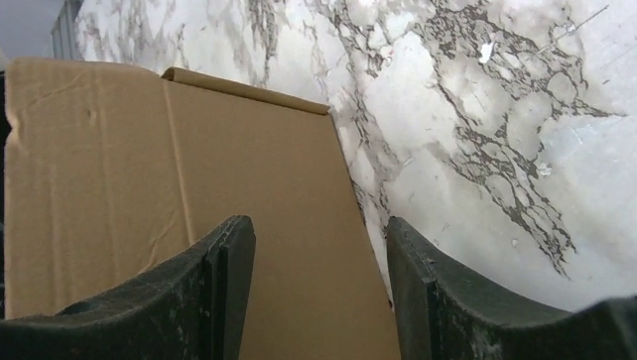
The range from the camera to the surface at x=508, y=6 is 17.1 cm.
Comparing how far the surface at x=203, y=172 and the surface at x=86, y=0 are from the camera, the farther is the surface at x=86, y=0.
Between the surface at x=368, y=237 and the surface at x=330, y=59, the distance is 10.2 cm.
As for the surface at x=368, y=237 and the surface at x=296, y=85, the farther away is the surface at x=296, y=85.
